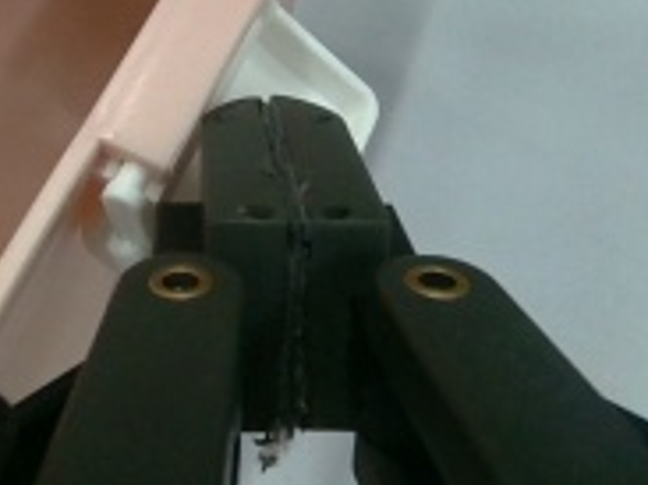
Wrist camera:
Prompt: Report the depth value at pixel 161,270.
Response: Estimated at 7.6 centimetres.

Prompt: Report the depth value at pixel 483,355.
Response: Estimated at 6.9 centimetres.

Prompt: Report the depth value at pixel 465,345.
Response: Estimated at 7.0 centimetres.

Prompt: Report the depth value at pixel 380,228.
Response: Estimated at 8.4 centimetres.

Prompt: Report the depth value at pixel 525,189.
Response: Estimated at 24.0 centimetres.

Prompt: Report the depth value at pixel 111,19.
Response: Estimated at 23.8 centimetres.

